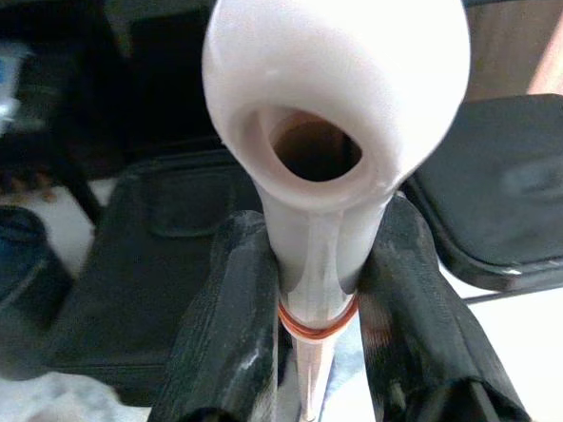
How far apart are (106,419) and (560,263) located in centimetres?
83.4

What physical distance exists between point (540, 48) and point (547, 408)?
786 millimetres

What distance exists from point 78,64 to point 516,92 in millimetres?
1064

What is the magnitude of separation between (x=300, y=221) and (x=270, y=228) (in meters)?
0.010

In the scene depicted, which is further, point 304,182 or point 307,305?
point 307,305

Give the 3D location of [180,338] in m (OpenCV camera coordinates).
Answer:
(-0.017, 0.021, 0.064)

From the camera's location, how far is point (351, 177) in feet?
0.199

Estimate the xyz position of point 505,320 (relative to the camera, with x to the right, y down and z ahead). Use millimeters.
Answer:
(489, 240, 841)

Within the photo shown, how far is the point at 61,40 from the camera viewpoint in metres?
0.817

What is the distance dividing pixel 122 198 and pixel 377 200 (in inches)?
35.29

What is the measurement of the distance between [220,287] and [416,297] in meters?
0.033

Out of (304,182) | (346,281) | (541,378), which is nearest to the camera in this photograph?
(304,182)

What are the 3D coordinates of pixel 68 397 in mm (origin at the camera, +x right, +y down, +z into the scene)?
(-439, 386, 810)

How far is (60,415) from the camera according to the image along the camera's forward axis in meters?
0.789

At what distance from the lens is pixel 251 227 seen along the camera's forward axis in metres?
0.084

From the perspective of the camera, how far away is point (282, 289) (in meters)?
0.092

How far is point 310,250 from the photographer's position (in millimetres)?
73

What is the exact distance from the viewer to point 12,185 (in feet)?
3.863

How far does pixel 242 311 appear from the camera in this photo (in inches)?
2.49

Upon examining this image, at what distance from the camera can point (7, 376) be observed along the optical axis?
799 millimetres

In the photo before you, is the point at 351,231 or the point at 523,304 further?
the point at 523,304

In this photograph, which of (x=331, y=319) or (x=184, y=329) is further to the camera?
(x=331, y=319)

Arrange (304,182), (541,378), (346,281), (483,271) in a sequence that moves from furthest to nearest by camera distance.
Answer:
(541,378), (483,271), (346,281), (304,182)
